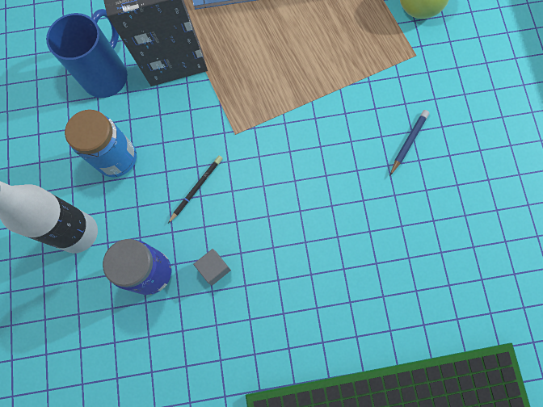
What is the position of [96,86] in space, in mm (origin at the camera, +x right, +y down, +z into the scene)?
(-258, -174, 768)

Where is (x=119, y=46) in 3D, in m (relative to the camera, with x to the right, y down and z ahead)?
(-0.242, -0.251, 0.826)

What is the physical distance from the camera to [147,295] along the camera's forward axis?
719 mm

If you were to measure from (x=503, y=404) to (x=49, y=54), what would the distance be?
0.838 metres

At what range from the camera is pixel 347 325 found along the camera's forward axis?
27.10 inches

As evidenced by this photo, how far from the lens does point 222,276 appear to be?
0.713m

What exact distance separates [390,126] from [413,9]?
0.600 feet

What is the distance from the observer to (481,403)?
638mm

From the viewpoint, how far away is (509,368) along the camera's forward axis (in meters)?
0.643

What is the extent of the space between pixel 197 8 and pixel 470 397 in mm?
705

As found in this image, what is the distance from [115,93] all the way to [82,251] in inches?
9.77

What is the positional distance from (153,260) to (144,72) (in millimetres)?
290

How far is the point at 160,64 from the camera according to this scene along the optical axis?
2.466 feet

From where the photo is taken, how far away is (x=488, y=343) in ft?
2.194

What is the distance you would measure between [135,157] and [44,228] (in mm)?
186

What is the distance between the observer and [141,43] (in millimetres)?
695

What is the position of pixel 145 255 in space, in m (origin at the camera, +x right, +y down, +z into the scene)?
(-0.154, 0.064, 0.632)

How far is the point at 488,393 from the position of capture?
637 mm
